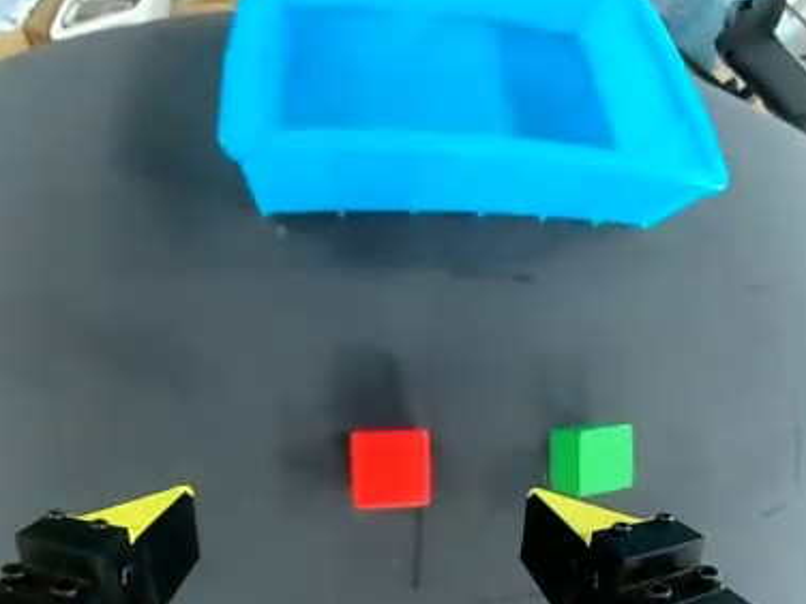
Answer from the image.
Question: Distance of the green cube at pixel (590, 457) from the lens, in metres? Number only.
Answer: 0.173

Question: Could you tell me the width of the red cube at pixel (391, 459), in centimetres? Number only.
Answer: 3.0

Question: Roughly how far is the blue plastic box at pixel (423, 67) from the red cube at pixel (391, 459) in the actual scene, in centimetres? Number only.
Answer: 21.4

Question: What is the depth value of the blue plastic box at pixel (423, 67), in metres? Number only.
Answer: 0.231

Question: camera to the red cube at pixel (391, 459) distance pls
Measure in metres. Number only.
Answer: 0.170

